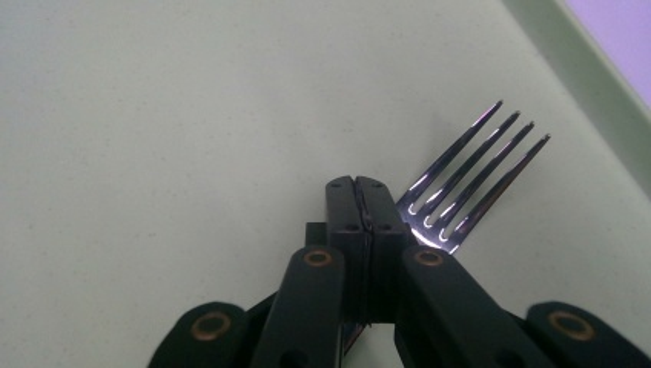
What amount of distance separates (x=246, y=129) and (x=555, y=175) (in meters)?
0.111

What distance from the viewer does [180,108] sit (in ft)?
0.407

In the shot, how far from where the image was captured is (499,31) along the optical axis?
0.129 metres

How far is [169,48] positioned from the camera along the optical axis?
0.130 metres

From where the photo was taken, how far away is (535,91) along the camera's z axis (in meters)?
0.123

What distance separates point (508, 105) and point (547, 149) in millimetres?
21

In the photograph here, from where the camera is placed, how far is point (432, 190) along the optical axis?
114 mm

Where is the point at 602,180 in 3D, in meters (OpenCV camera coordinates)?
(0.096, -0.001, 0.115)

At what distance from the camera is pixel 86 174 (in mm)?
119

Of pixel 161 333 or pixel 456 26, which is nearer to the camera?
pixel 161 333

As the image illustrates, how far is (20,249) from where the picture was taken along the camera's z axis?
0.114 metres

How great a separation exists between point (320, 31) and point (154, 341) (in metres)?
0.126

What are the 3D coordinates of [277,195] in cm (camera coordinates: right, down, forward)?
(-1.7, 0.4, 11.7)

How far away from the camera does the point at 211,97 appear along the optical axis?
12.5 centimetres

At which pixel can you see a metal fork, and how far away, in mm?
[470, 178], 117 mm

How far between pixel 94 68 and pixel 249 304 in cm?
10.9
